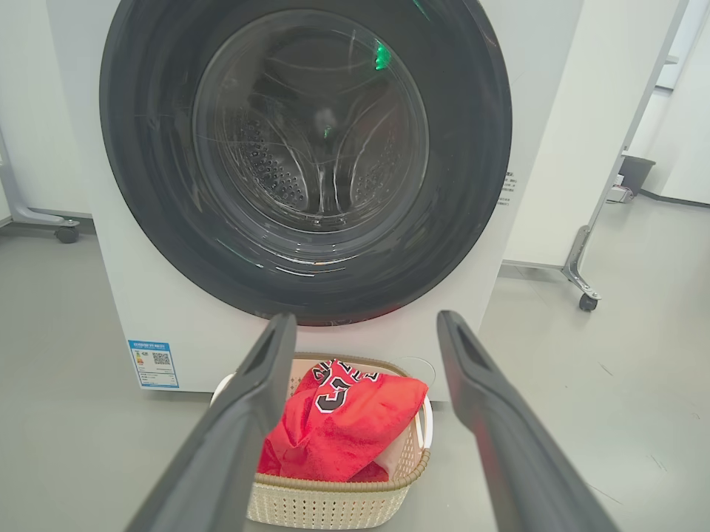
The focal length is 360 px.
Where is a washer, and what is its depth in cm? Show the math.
Position in the image: (308, 131)
Edges: (89, 199), (518, 199)
Apparent span = 518 - 89 = 429 px
True span ~ 59.3 cm
Depth = focal length * true span / apparent span = 360 * 59.3 / 429 = 49.8 cm
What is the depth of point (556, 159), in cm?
107.6
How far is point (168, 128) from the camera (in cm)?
43.3
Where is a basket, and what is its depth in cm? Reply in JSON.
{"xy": [295, 503], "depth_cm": 44.7}
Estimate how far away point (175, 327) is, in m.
0.58
